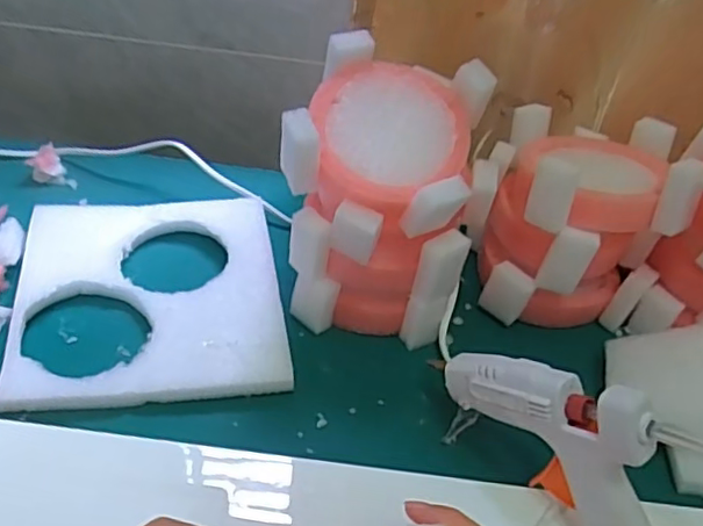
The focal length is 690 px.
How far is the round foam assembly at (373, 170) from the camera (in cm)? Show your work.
Edge pixels: (368, 31), (368, 334)
Physical span ≈ 19.8 cm
Span in the image = 334 − 31 = 303 px
Depth = focal length × physical span / span in the image = 690 × 19.8 / 303 = 45.1 cm
